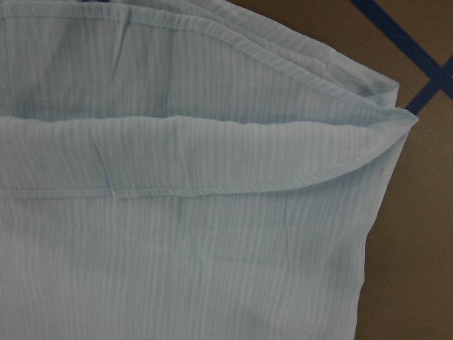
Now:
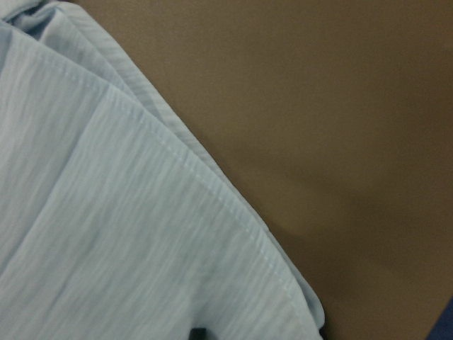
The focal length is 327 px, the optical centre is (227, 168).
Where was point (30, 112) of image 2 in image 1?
out of view
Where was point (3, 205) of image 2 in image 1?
out of view
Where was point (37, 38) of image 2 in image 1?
out of view
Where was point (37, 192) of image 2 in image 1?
out of view
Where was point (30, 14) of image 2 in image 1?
out of view
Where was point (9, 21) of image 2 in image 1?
out of view
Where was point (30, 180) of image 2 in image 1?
out of view
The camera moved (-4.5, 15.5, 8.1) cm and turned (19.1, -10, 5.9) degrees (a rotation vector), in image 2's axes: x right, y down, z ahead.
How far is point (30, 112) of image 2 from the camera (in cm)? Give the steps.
Match in image 1: out of view, so can't triangulate
Depth ≈ 16.5 cm
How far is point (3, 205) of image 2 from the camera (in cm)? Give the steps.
Match in image 1: out of view, so can't triangulate
Depth ≈ 16.6 cm
